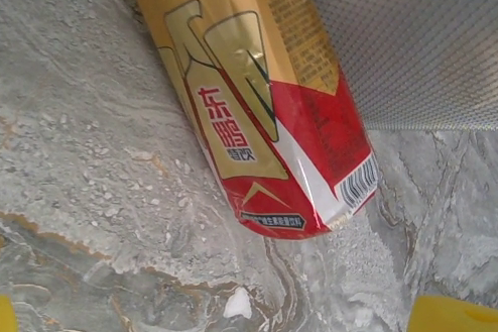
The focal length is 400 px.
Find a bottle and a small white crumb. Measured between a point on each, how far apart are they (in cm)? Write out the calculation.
Bottle: at (251, 78), depth ≈ 15.4 cm
Small white crumb: at (233, 305), depth ≈ 22.3 cm
Offset in the image plane ≈ 11.2 cm
Depth offset = 22.3 - 15.4 = 6.9 cm
Distance = sqrt(offset in the image plane^2 + depth offset^2) = sqrt(11.2^2 + 6.9^2) = 13.2 cm
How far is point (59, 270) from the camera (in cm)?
16.5
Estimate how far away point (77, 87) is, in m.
0.168
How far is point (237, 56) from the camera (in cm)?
15.1
